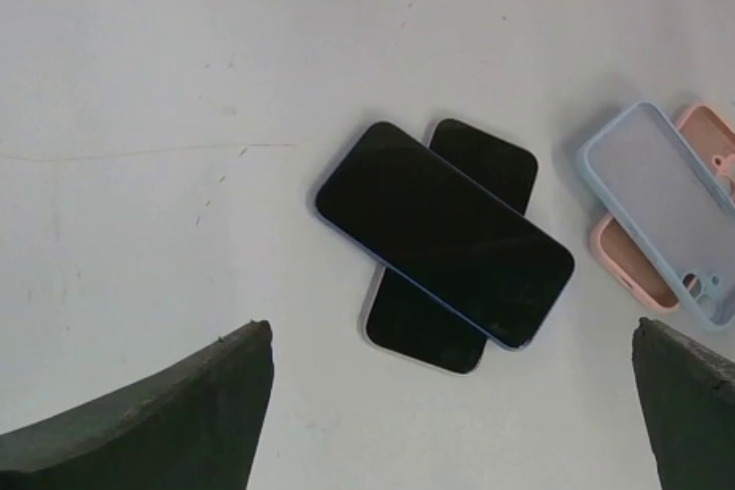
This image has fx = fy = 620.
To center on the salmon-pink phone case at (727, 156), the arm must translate right.
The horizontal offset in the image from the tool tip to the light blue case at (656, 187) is 5 inches right.
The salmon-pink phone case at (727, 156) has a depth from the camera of 18 inches.
